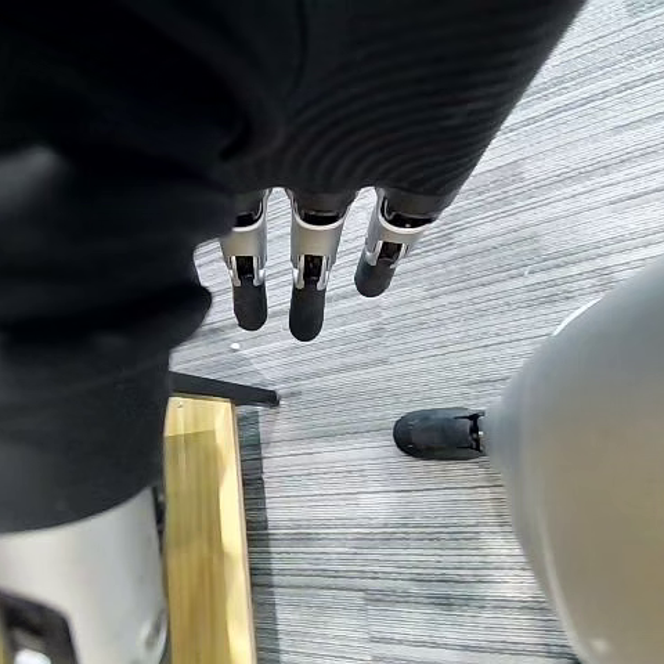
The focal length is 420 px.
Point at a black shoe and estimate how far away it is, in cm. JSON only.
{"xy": [446, 435], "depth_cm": 50.8}
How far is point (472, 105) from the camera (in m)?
0.06
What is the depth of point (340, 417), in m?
0.60
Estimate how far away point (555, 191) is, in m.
0.52
